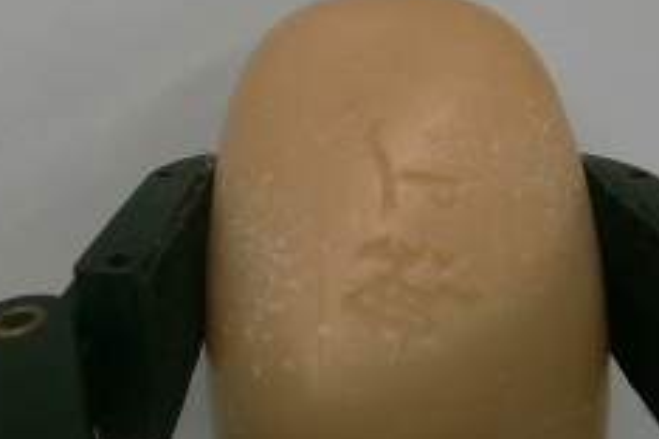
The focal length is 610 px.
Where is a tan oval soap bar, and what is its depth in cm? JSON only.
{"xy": [406, 308], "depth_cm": 7.1}
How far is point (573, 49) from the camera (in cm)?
15.4
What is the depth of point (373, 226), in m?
0.074
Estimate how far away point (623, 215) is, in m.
0.081
